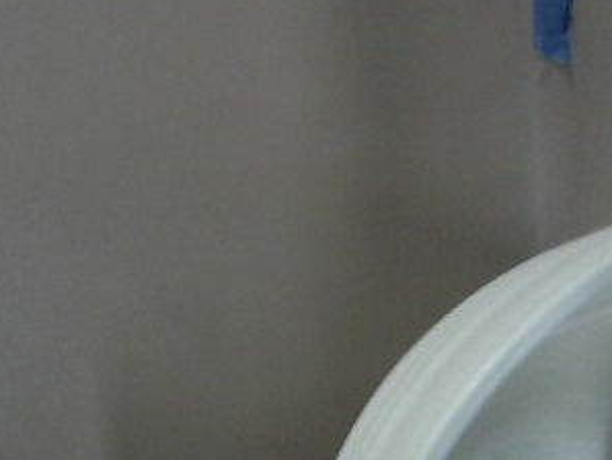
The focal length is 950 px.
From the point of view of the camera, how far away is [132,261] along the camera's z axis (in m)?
0.192

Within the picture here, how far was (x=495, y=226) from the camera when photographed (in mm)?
208

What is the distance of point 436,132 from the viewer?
0.205 meters

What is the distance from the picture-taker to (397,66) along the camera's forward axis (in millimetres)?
203

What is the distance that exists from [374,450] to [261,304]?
5.0cm

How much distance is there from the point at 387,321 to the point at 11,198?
0.082 metres

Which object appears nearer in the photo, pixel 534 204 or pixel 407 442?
pixel 407 442

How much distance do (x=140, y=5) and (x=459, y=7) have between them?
6.6 centimetres

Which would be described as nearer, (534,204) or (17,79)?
(17,79)

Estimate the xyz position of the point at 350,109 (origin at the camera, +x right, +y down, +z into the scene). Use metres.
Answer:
(0.009, -0.025, 0.201)

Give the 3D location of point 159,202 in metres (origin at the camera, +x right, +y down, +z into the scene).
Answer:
(-0.030, -0.006, 0.193)

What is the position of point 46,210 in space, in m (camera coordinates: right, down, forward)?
(-0.052, -0.004, 0.188)

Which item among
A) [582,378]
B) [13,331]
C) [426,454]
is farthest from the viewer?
[582,378]

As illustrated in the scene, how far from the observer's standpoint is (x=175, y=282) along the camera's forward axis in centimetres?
19.4

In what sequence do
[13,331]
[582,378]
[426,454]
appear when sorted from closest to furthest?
[426,454] < [13,331] < [582,378]

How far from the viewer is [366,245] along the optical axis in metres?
0.202

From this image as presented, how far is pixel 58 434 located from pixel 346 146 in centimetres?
8.4

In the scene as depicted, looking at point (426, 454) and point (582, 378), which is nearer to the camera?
point (426, 454)

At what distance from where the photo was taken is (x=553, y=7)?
8.29 inches

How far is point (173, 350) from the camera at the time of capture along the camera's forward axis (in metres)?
0.194

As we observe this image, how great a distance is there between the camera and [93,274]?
0.190m

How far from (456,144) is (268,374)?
2.47 inches

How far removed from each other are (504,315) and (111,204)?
0.080 meters
